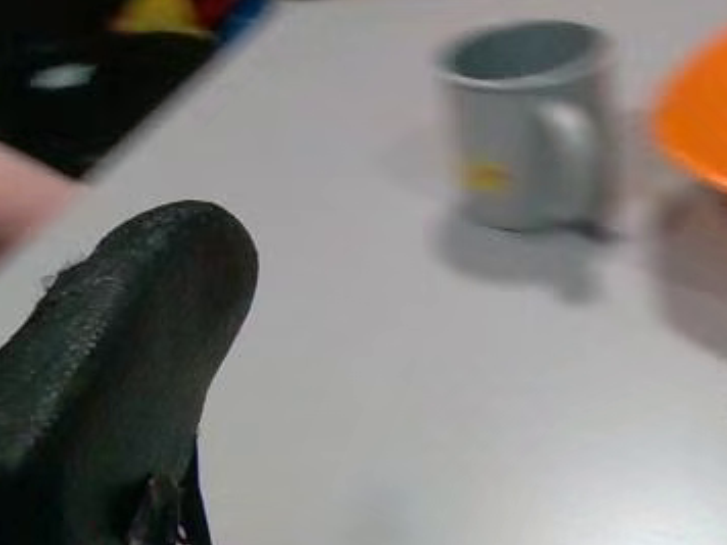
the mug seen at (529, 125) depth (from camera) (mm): 351
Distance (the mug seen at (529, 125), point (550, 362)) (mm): 102
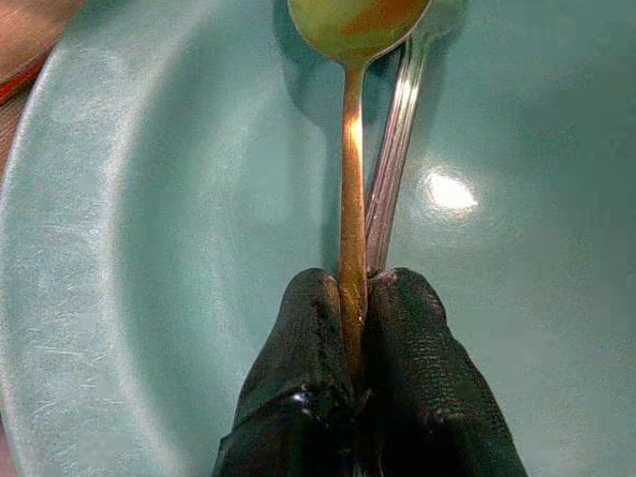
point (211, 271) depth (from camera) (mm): 111
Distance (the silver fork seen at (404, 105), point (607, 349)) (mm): 73
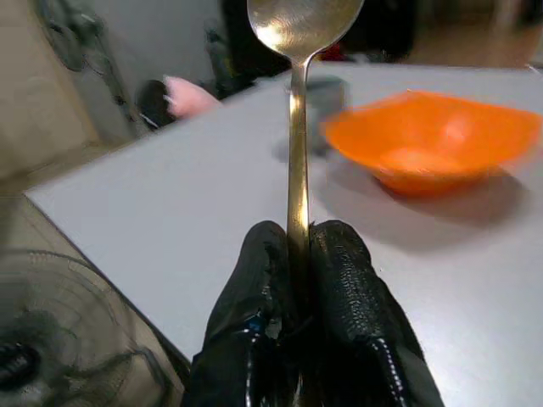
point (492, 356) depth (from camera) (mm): 198
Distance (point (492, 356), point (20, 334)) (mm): 838
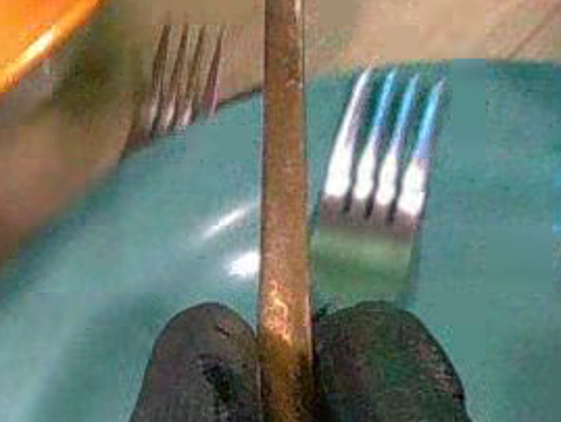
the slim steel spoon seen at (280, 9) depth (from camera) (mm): 123
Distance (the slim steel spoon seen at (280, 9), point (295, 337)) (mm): 54
